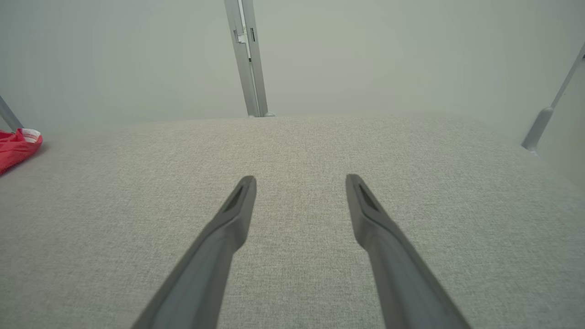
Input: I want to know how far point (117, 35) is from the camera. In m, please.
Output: 0.672
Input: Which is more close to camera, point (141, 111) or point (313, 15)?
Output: point (313, 15)
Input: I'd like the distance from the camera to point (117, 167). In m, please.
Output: 0.331
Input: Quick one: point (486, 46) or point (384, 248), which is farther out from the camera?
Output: point (486, 46)
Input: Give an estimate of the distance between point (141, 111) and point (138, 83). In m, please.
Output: 0.106
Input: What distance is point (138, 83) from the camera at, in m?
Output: 0.759
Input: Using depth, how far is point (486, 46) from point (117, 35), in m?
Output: 1.107
